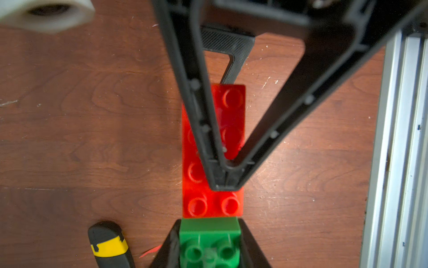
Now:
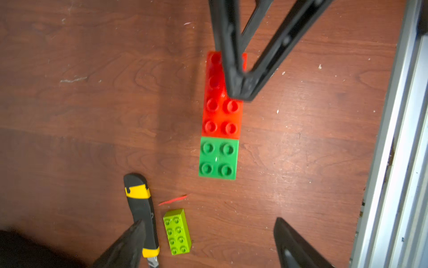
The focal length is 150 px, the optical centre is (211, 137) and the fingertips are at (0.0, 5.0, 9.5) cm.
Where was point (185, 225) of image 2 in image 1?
out of view
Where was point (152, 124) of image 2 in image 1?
[122, 155]
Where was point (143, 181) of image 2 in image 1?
[116, 232]
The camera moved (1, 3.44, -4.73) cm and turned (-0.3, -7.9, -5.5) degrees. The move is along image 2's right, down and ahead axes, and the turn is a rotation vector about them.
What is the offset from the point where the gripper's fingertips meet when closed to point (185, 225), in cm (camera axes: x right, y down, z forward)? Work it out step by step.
Same point in image 1: out of view, so can't triangulate
Depth by eye ~ 26.7 cm
Right of the camera ~ -4.6 cm
Down from the camera ~ 14.4 cm
From the fingertips = (right, down, depth) - fingertips = (-4.6, 14.4, 26.7) - (0.0, 5.0, 9.5) = (-4.6, 9.4, 17.2) cm
Between the fingers? no
